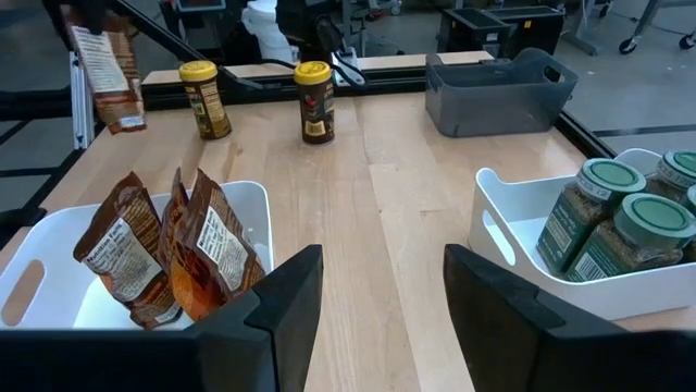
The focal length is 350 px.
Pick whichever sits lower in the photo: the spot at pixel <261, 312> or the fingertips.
the spot at pixel <261, 312>

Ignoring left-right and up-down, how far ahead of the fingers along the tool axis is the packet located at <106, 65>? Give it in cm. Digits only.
28.7

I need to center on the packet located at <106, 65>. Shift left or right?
left

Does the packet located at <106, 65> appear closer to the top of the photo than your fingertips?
yes

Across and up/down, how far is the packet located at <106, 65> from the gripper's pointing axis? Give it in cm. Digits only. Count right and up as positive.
[-26.3, 5.6]

